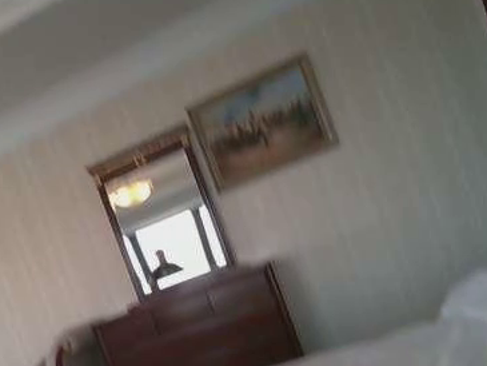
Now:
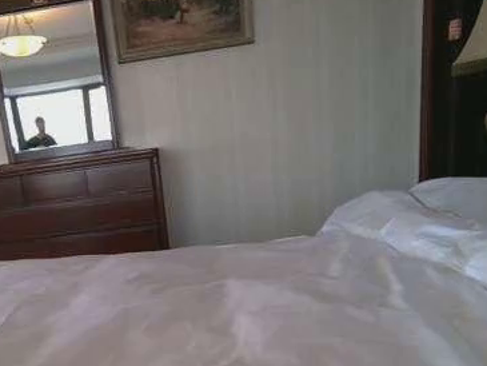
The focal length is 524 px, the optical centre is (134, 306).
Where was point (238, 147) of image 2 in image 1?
[348, 240]
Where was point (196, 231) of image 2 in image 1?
[327, 331]
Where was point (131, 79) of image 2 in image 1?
[232, 204]
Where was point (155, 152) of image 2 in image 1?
[268, 267]
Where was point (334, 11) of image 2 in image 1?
[411, 97]
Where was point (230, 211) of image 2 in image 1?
[356, 301]
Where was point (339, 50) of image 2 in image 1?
[427, 128]
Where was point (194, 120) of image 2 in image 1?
[299, 226]
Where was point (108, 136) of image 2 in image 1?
[222, 259]
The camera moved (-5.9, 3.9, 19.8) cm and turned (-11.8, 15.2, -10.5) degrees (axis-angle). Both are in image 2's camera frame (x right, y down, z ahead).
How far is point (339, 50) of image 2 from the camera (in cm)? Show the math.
Match in image 1: (427, 128)
Lens distortion: small
Corrected for the turn = (427, 128) rotated by (11.8, -15.2, 10.5) degrees = (316, 71)
Parallax in x = 316 - 339 = -23 px
Pixels from centre = 316 - 134 = 182 px
Depth = (focal length * move right - pixels from centre * move ahead) / parallax = (524 * (-5.9) - 182 * 19.8) / (-23) = (-3091.6 - 3603.6) / (-23) = -6695.2 / (-23) = 291.1 cm
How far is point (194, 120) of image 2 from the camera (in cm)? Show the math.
Match in image 1: (299, 226)
Lens distortion: small
Corrected for the turn = (299, 226) rotated by (11.8, -15.2, 10.5) degrees = (181, 137)
Parallax in y = 137 - 120 = 17 px
Pixels from centre = 137 - 306 = -169 px
Depth = (focal length * move down - pixels from centre * move ahead) / parallax = (524 * 3.9 - (-169) * 19.8) / 17 = (2043.6 - (-3346.2)) / 17 = 5389.8 / 17 = 317.0 cm
